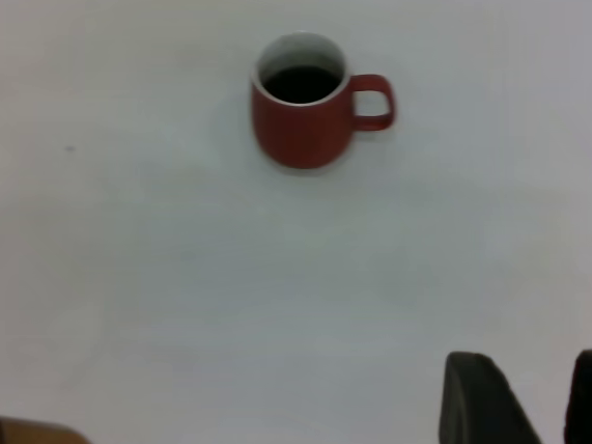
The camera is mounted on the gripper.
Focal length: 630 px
<question>the surface at (527, 101) further from lens than the red cup at pixel (306, 113)
Return a boolean.</question>
<answer>True</answer>
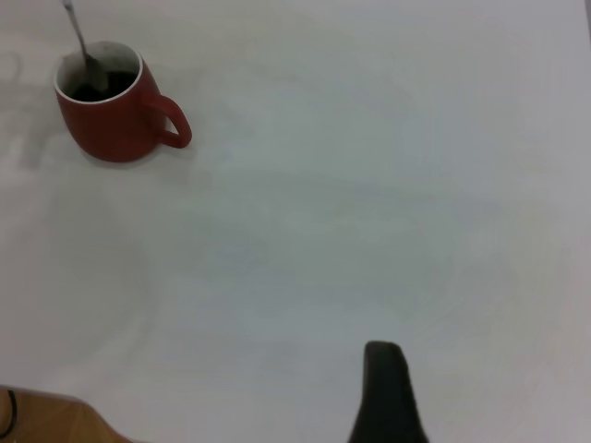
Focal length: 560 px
<question>the cup at pixel (106, 105) further from lens than the surface at (447, 29)
Return a boolean.</question>
<answer>False</answer>
